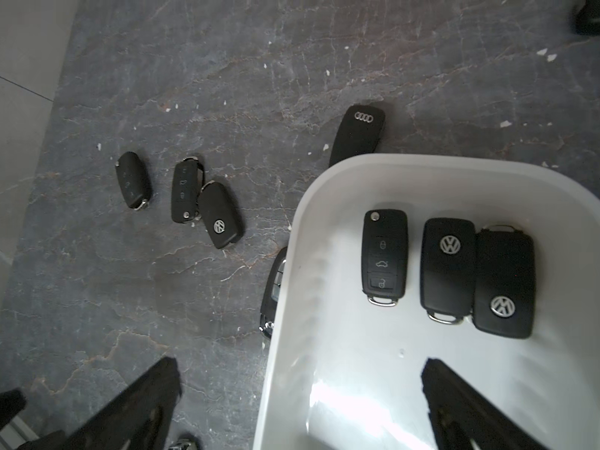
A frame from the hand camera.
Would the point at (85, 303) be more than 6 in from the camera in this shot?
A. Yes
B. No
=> A
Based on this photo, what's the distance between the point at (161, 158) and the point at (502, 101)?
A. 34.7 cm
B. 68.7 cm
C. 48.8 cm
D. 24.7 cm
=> A
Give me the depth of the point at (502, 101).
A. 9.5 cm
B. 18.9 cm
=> B
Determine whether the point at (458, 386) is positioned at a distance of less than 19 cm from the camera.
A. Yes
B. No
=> A
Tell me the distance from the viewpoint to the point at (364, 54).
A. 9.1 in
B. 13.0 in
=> A
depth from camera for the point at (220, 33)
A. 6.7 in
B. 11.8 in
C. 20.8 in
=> B
